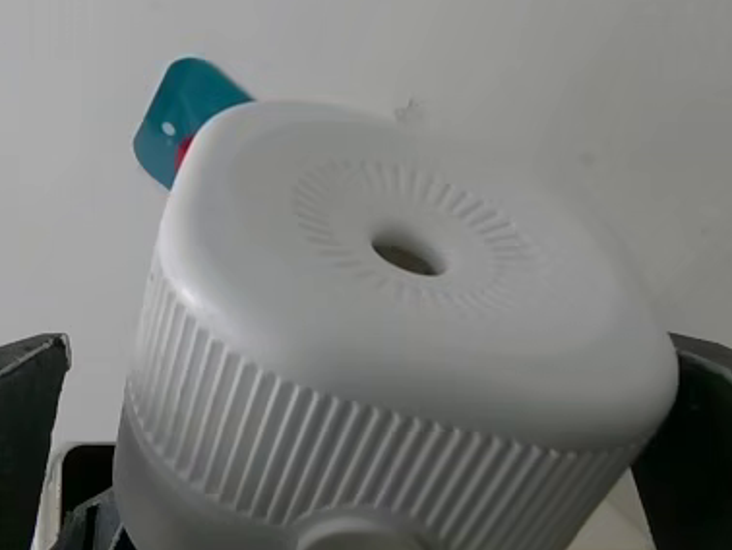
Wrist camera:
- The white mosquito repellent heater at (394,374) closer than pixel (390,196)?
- yes
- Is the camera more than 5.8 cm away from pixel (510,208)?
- yes
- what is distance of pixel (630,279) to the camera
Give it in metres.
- Roughly 0.086 m.
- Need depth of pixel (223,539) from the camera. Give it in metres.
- About 0.072 m.
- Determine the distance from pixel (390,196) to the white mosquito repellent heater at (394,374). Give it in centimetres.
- 2.9 cm or so.
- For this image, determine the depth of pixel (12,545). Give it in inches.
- 2.9 in.
